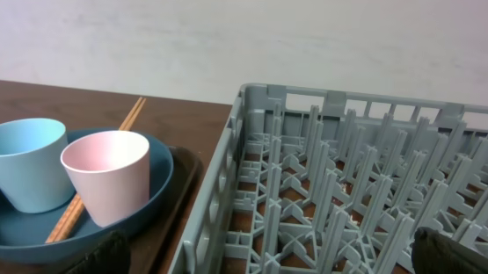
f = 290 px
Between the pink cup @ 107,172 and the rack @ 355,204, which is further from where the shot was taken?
the rack
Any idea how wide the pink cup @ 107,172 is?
about 2.9 inches
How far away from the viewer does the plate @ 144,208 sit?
about 10.9 inches
